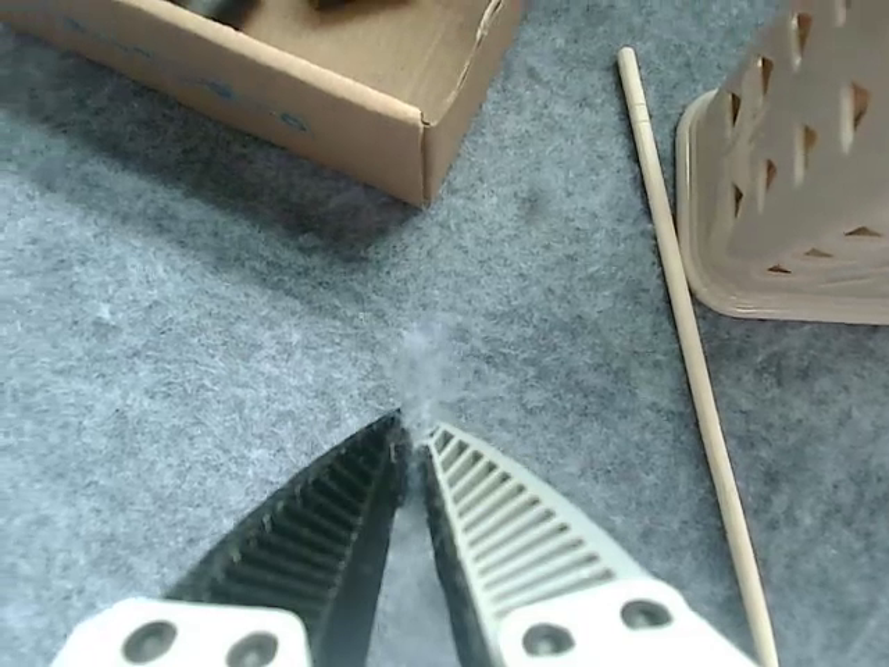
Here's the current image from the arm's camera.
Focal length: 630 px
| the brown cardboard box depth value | 5.6 inches |
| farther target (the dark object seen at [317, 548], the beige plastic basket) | the beige plastic basket |
